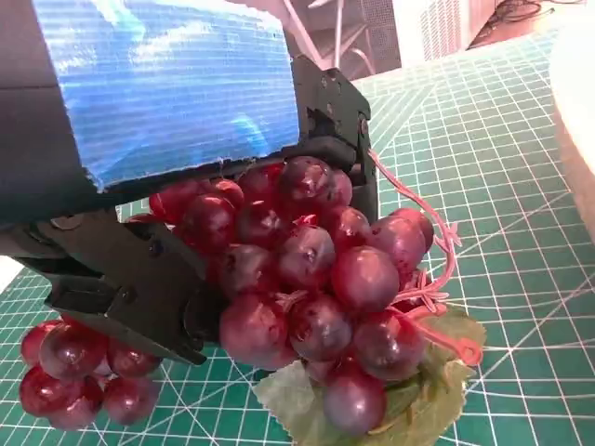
Work out how far point 386,78 is from the camera's viewpoint. [centimetres] Answer in a sentence.
It's 29.9 centimetres away.

Distance of point 589,248 from the lens, in centimetres? Tell me briefly.
About 12.6 centimetres.

Tell me how far into the scene point 460,278 sits, measured from the camera. [centimetres] Answer in a sentence.
The camera is 13.4 centimetres from point 460,278.

Please report the distance between the lens and point 571,43. [centimetres] Answer in a sentence.
I'd say 11.5 centimetres.

Looking at this photo, is point 492,347 or point 576,221 farther from where the picture was taken? Answer in a sentence.
My answer is point 576,221.

